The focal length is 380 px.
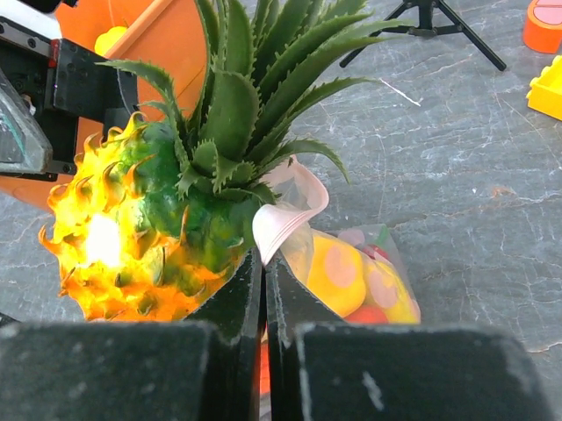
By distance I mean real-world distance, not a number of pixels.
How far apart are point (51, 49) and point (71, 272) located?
0.573 ft

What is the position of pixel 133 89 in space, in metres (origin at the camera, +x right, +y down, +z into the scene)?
(-0.116, -0.095, 0.295)

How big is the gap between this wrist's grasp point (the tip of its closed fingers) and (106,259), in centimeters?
6.6

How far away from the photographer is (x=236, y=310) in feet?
0.280

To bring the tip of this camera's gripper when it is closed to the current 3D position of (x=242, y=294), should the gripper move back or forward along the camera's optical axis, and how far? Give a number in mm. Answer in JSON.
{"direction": "back", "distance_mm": 53}

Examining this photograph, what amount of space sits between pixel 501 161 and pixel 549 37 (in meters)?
0.146

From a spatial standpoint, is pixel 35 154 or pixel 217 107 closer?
pixel 217 107

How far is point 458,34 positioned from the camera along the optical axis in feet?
1.510

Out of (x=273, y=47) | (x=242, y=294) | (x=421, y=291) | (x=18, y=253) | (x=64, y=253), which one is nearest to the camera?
(x=242, y=294)

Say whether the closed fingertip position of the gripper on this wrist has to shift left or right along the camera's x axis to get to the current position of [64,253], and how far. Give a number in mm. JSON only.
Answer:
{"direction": "left", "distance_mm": 91}

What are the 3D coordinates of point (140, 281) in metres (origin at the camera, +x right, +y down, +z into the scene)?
(-0.056, 0.029, 0.150)

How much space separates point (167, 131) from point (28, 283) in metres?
0.497

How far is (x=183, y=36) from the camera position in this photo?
1.502ft

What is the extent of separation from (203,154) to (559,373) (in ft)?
1.004

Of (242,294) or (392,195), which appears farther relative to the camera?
(392,195)

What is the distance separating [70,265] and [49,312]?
39.0 centimetres

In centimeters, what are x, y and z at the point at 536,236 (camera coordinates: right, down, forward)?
(21.8, 2.2, 32.9)

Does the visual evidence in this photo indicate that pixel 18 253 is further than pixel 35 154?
Yes

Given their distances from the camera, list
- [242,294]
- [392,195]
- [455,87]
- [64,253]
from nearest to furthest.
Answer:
[242,294] < [64,253] < [392,195] < [455,87]

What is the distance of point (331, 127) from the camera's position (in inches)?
18.12

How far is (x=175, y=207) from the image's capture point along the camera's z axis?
0.148m

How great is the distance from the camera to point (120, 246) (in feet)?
0.498

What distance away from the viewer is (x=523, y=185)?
0.352 meters

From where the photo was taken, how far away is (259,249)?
0.425ft

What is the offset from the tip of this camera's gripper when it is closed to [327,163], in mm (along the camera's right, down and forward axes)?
(59, -71, 288)

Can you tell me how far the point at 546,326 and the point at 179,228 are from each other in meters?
0.298

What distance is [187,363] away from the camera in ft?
0.104
